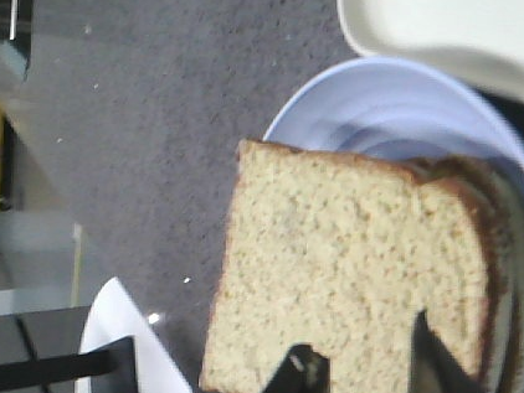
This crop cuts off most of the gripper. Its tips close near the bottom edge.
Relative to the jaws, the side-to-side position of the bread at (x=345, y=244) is 0.007 m to the left.
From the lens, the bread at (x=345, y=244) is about 0.224 m away.
